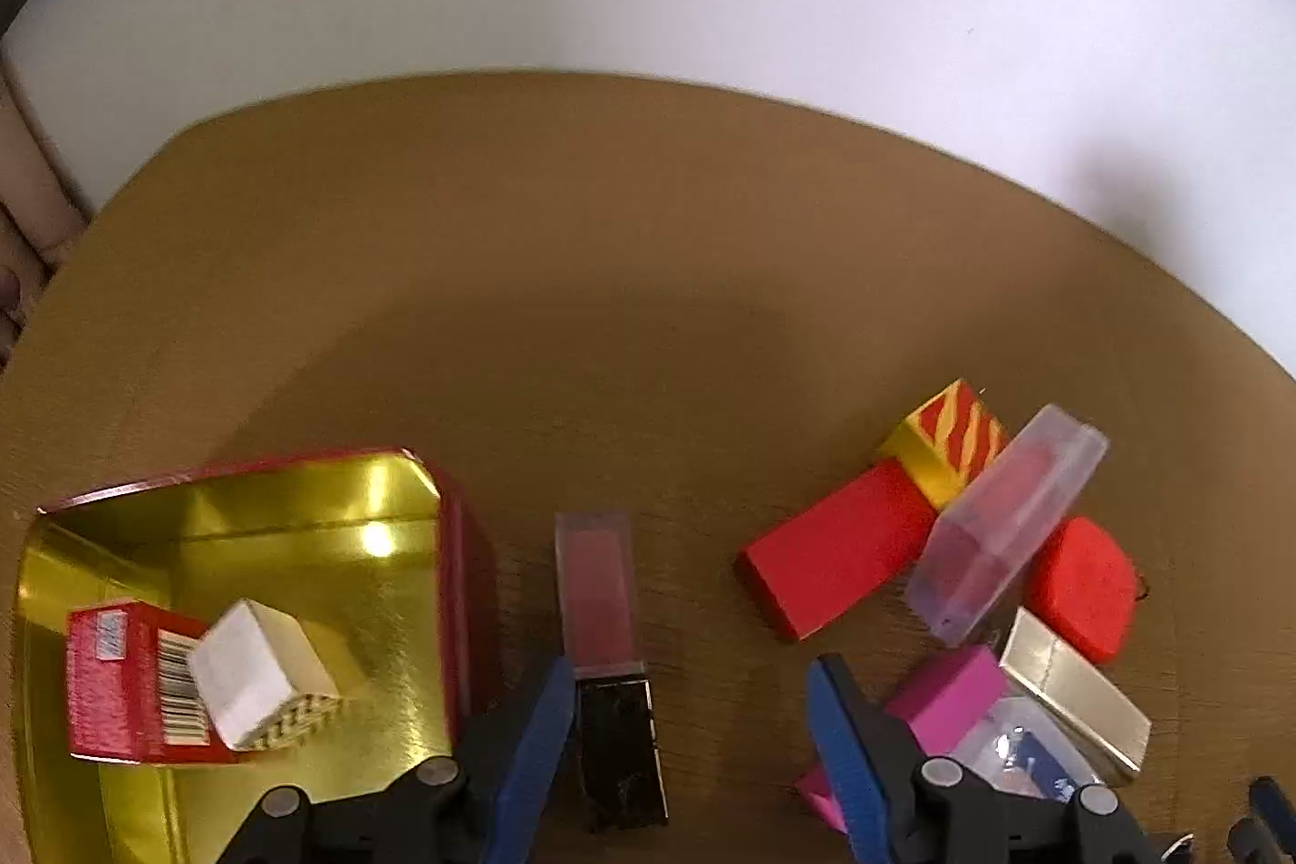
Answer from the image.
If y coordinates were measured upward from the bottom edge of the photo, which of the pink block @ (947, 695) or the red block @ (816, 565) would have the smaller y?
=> The pink block
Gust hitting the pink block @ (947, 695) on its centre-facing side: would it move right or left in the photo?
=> Right
